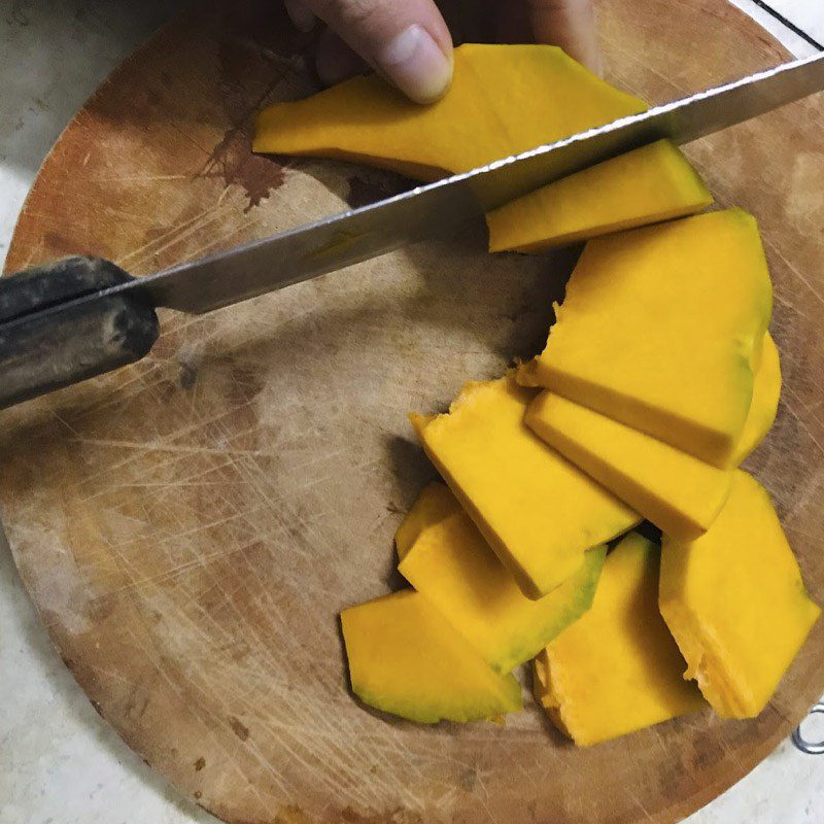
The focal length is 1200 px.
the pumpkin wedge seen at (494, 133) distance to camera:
31.9 cm.
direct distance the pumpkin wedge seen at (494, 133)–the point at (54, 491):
15.2 cm.
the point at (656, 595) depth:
33.0 cm.
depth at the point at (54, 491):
32.4 cm.
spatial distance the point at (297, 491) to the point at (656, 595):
10.3 cm.
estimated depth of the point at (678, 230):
31.8 cm.
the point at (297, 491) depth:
33.2 cm.
